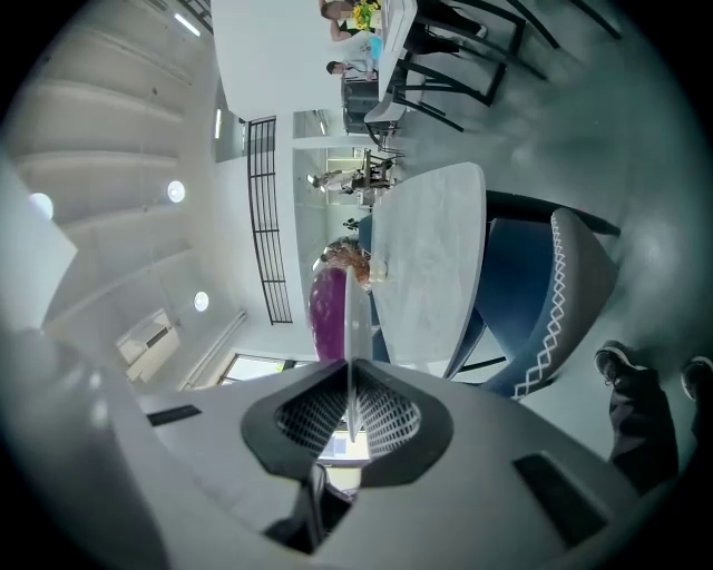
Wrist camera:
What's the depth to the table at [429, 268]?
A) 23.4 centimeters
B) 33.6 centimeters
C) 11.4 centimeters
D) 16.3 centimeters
B)

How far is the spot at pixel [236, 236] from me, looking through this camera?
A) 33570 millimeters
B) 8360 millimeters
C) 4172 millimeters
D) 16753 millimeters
C)

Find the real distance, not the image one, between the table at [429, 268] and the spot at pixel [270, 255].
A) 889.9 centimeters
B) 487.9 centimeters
B)

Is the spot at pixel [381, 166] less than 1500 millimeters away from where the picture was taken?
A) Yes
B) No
B)

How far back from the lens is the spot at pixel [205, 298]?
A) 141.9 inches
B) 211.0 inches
A)

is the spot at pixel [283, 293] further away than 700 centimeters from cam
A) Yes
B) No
B)

